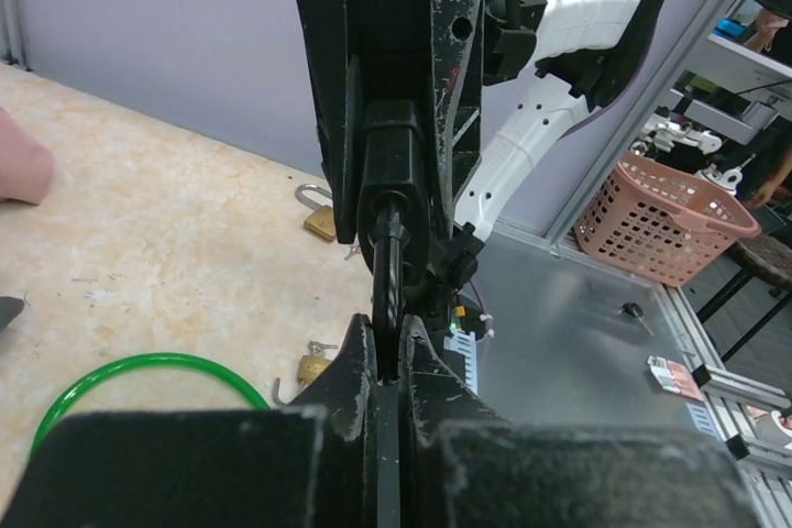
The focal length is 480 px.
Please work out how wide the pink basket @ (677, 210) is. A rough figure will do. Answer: The true width of the pink basket @ (677, 210) is 255 millimetres.
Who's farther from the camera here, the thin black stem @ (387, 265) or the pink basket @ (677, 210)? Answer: Of the thin black stem @ (387, 265) and the pink basket @ (677, 210), the one sitting further away is the pink basket.
